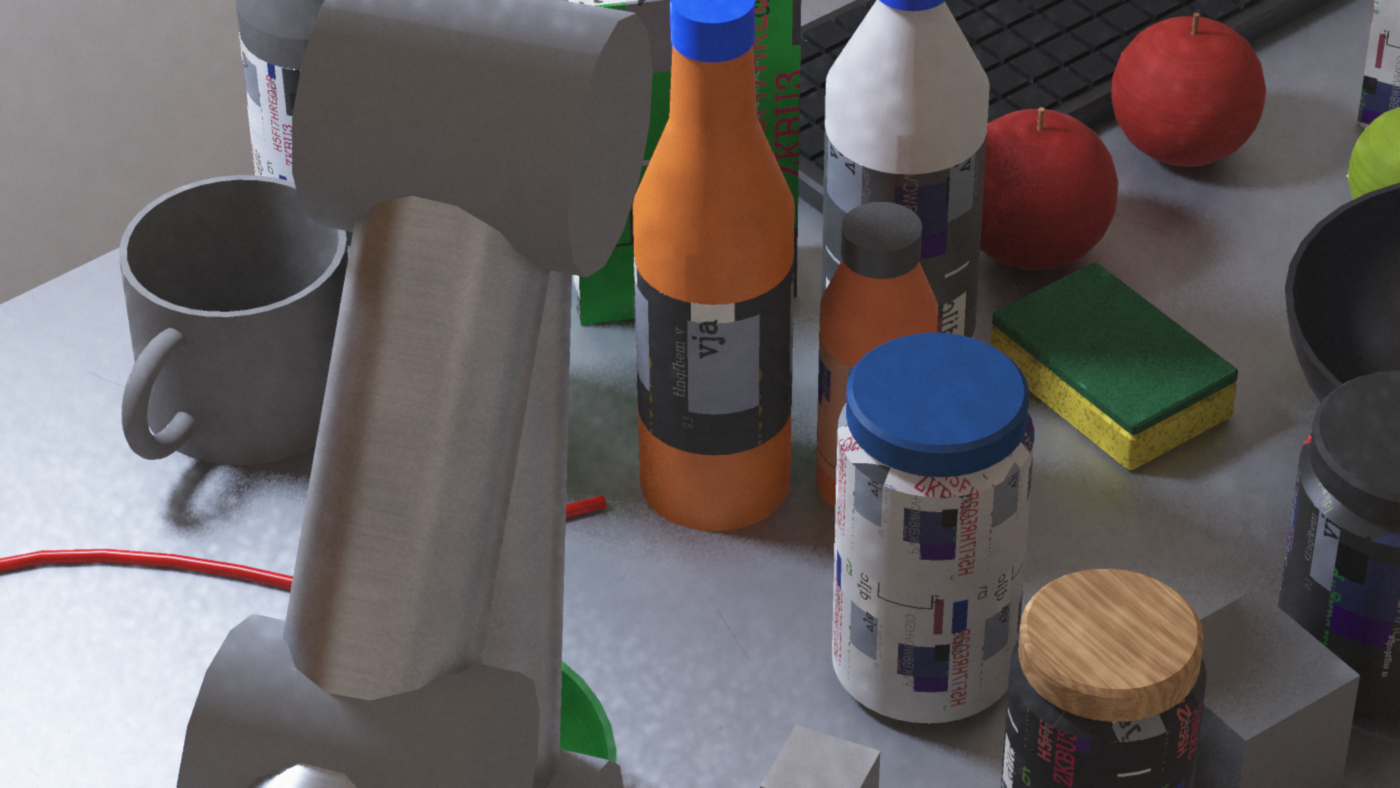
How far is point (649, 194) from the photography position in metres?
1.29

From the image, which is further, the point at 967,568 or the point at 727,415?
the point at 727,415

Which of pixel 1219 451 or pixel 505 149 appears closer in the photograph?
pixel 505 149

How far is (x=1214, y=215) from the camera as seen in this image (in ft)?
4.98

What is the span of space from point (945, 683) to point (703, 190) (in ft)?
0.65

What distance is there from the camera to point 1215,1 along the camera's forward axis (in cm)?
160.9

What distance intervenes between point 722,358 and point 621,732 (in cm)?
14.5

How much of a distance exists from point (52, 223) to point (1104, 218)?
0.53 meters

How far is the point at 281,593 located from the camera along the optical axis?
1345mm

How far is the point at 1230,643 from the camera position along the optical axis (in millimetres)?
1246

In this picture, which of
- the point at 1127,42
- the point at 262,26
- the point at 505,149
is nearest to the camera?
the point at 505,149

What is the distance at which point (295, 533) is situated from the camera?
4.497ft

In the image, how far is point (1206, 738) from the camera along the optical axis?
4.040ft

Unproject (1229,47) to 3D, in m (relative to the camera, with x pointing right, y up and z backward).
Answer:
(0.228, 0.149, -1.510)

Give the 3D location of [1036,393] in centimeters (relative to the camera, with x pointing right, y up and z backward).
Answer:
(13.7, 0.0, -142.5)

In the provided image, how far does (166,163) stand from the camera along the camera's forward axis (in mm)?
1710

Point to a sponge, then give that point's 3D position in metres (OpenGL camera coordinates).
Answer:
(1115, 365), at (0.166, 0.011, -1.404)

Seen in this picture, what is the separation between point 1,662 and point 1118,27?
1.951 feet
